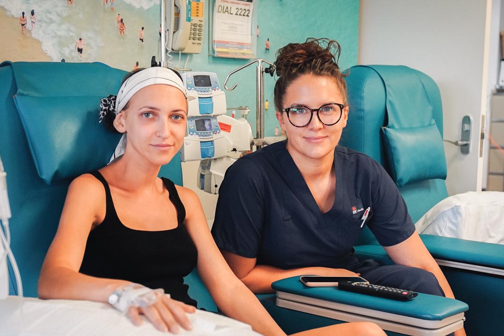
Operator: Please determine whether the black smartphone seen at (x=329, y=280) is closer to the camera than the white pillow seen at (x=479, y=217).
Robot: Yes.
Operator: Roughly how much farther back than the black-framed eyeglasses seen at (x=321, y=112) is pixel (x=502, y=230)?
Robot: 51 cm.
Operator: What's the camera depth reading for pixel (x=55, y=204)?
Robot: 203 cm.
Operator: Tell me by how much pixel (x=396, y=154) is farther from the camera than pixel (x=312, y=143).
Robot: 53 cm.
